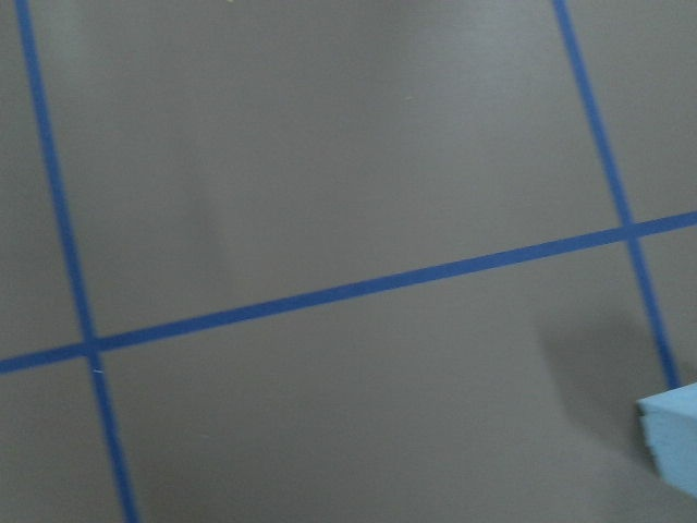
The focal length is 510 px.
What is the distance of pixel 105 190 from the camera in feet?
1.217

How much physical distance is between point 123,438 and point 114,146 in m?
0.212

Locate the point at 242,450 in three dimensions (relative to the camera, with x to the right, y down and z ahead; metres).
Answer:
(-0.076, 0.134, 0.362)

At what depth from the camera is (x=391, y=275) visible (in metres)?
0.370

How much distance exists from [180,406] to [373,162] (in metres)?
0.226

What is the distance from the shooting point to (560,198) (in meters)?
0.373

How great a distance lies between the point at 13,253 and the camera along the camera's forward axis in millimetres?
368

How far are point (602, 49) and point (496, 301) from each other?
207 millimetres

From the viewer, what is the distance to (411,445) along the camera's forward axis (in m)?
0.363

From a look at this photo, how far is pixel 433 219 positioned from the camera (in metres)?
0.372

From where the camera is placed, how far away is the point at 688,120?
377 mm

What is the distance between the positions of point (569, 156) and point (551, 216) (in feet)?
0.154

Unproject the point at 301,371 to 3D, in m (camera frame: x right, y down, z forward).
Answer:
(-0.034, 0.078, 0.365)

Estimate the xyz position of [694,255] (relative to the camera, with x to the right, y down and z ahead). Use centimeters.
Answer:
(25.5, -0.6, 37.2)

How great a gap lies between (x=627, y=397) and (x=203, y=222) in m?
0.334

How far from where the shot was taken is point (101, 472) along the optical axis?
36.0 cm

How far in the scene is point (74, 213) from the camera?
370 millimetres

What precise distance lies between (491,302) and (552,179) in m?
0.102
